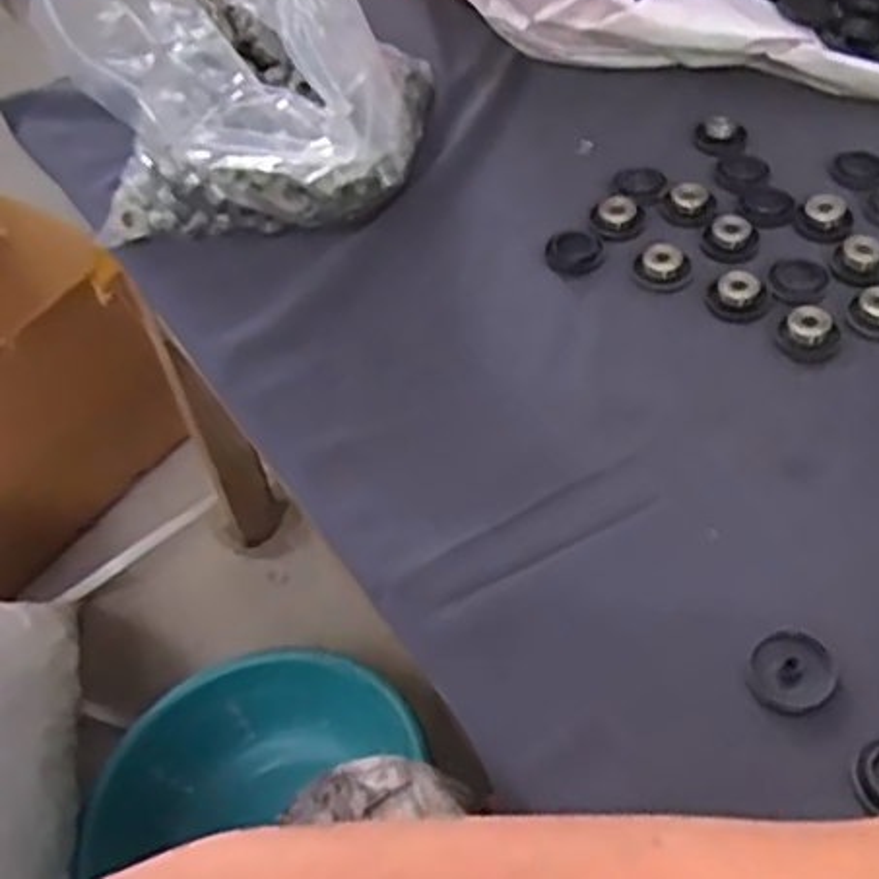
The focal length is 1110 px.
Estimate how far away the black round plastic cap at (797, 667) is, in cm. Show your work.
Edge pixels: (745, 676), (838, 676)
Real size ~ 3.7 cm
Size in pixels = 838 - 745 = 93 px
Depth = focal length * real size / size in pixels = 1110 * 3.7 / 93 = 44.2 cm
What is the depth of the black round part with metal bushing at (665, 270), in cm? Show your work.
Edge pixels: (633, 265), (691, 265)
Real size ~ 3.1 cm
Size in pixels = 691 - 633 = 58 px
Depth = focal length * real size / size in pixels = 1110 * 3.1 / 58 = 59.3 cm
